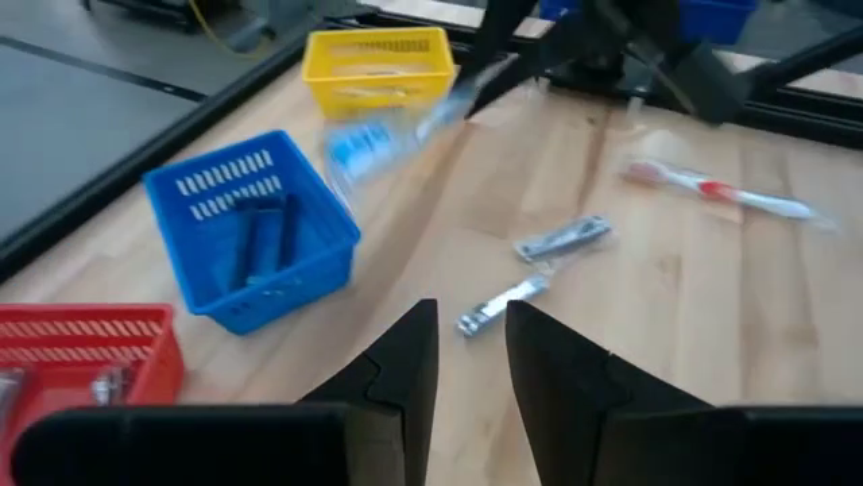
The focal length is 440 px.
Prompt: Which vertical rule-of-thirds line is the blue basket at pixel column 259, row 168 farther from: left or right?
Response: right

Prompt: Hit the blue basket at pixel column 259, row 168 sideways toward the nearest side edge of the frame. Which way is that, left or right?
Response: left

